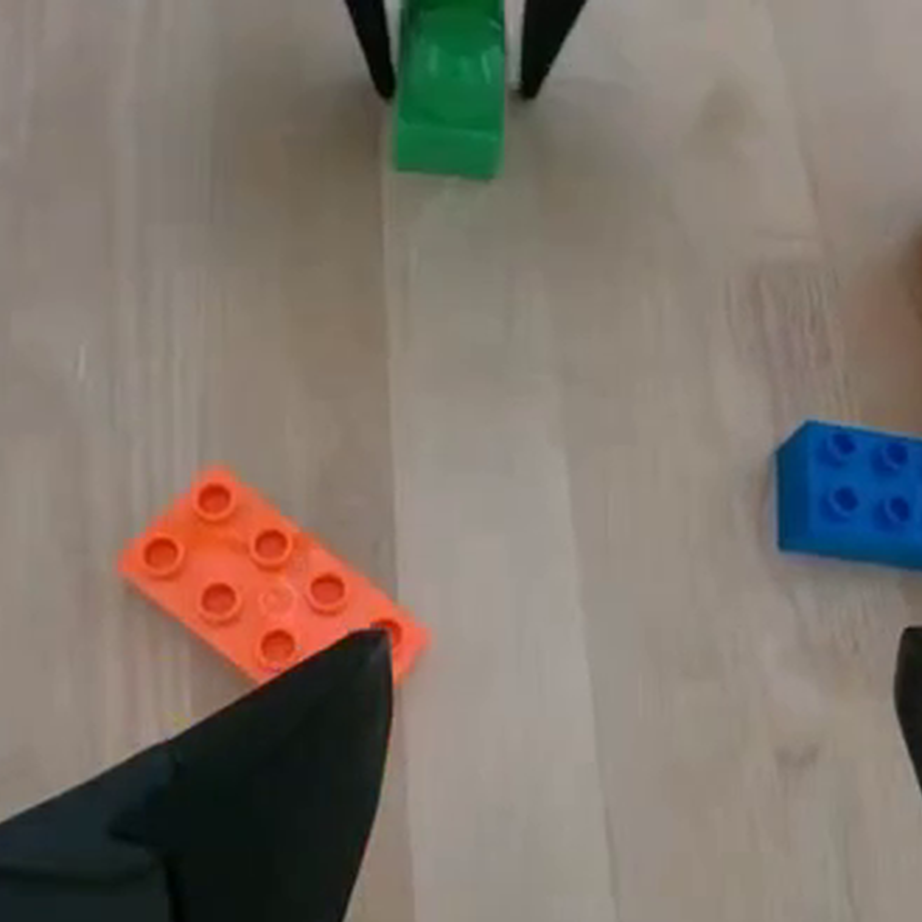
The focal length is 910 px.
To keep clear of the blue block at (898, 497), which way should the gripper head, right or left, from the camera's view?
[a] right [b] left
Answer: [b] left
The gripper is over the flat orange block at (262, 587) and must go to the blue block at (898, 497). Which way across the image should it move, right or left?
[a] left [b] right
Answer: [b] right
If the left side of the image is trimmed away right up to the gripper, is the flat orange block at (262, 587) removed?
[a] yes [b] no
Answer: [a] yes
